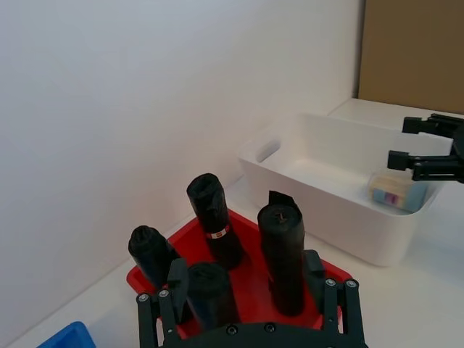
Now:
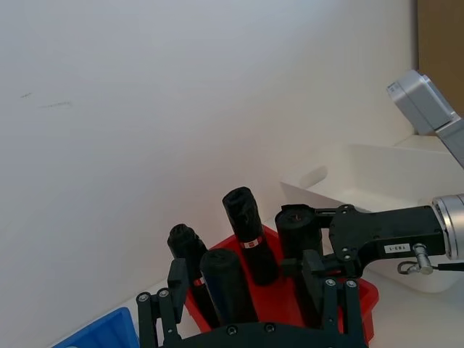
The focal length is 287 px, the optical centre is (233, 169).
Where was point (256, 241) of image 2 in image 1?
[224, 230]
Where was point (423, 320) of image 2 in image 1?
[379, 292]
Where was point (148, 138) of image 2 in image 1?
[83, 113]
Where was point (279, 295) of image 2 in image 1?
[246, 279]
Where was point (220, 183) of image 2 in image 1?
[171, 159]
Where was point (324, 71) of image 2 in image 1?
[279, 31]
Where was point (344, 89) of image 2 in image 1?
[296, 52]
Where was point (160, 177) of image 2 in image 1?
[101, 160]
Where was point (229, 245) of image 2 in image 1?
[189, 232]
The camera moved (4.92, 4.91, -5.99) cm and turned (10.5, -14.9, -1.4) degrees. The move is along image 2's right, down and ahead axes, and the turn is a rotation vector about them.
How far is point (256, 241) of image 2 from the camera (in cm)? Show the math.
Match in image 1: (224, 230)
Lens distortion: small
Without the rotation = (224, 230) rotated by (-10.5, 14.9, 1.4) degrees = (299, 291)
Shift in y = 291 - 241 = 50 px
Pixels from centre = 291 - 169 = 122 px
Depth = (focal length * move down - pixels from centre * move ahead) / shift = (287 * 4.91 - 122 * (-5.99)) / 50 = (1409.17 - (-730.78)) / 50 = 2139.95 / 50 = 42.8 cm
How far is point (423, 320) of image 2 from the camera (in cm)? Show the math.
Match in image 1: (379, 292)
Lens distortion: small
Without the rotation = (379, 292) rotated by (-10.5, 14.9, 1.4) degrees = (513, 403)
Shift in x = 513 - 423 = 90 px
Pixels from centre = 513 - 233 = 280 px
Depth = (focal length * move right - pixels from centre * move ahead) / shift = (287 * 4.92 - 280 * (-5.99)) / 90 = (1412.04 - (-1677.2)) / 90 = 3089.24 / 90 = 34.3 cm
